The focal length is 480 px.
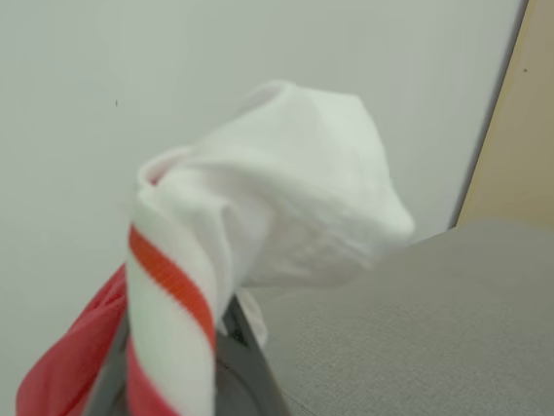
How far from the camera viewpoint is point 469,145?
5.693 ft

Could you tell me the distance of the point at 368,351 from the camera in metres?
0.633

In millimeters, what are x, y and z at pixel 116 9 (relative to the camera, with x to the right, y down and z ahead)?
(-212, -267, 618)

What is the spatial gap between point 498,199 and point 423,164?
0.377m

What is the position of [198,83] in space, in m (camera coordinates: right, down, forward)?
(-0.126, -0.200, 0.765)

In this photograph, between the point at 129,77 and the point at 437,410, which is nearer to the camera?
the point at 437,410

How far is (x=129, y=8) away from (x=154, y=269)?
0.654 meters

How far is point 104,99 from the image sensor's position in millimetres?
639

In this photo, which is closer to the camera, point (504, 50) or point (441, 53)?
point (441, 53)

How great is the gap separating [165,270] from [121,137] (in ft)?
2.146

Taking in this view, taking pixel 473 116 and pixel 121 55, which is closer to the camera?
pixel 121 55

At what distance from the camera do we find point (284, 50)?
899mm

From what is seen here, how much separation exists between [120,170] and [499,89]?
143.0 centimetres

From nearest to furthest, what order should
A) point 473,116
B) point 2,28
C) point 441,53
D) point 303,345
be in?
point 2,28
point 303,345
point 441,53
point 473,116

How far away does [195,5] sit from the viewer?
717mm

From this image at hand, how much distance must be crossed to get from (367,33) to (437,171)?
0.656m

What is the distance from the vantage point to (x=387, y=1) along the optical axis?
110.5 cm

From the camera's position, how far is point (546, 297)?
0.848m

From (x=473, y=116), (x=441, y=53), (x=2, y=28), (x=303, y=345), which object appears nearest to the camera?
(x=2, y=28)

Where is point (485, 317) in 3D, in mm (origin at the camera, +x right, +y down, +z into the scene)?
(297, 160, 749)

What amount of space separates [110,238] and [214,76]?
1.033ft

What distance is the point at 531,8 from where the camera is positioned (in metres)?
1.579

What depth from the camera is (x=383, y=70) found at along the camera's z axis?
1177 mm
